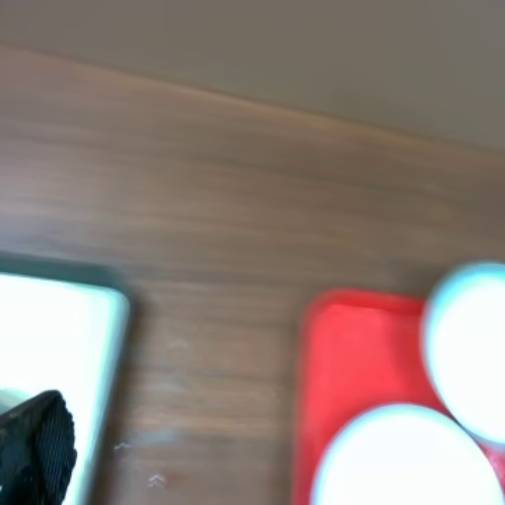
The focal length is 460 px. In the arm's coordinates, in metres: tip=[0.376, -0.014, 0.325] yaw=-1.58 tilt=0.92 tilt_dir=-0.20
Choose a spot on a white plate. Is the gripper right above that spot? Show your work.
White plate: pixel (403, 458)
Where the gripper would land: (204, 453)
Offset right in the picture ≈ 0.186 m
Offset up in the picture ≈ -0.002 m
Picture right, in the arm's axes = (cos(yaw), sin(yaw)) = (cos(-1.58), sin(-1.58)) = (-0.009, -1.000)
Picture up, in the arm's axes = (-sin(yaw), cos(yaw)) = (1.000, -0.009)
Move = offset right × picture right + offset up × picture up = 0.186 × (-0.009, -1.000) + (-0.002) × (1.000, -0.009) = (-0.004, -0.186) m
Goal = tip + move = (0.376, -0.014) + (-0.004, -0.186) = (0.372, -0.200) m
Length of the move = √((-0.004)² + (-0.186)²) = 0.186 m
Lined up (within 0.02 m)? 0.186 ≥ 0.02, so no
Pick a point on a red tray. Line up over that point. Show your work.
Red tray: pixel (362, 372)
Where the gripper would land: (204, 453)
Offset right in the picture ≈ 0.148 m
Offset up in the picture ≈ 0.076 m
Picture right, in the arm's axes = (cos(yaw), sin(yaw)) = (cos(-1.58), sin(-1.58)) = (-0.009, -1.000)
Picture up, in the arm's axes = (-sin(yaw), cos(yaw)) = (1.000, -0.009)
Move = offset right × picture right + offset up × picture up = 0.148 × (-0.009, -1.000) + 0.076 × (1.000, -0.009) = (0.075, -0.149) m
Goal = tip + move = (0.376, -0.014) + (0.075, -0.149) = (0.451, -0.163) m
Length of the move = √(0.075² + (-0.149)²) = 0.167 m
Already lined up (within 0.02 m)? 0.167 ≥ 0.02, so no
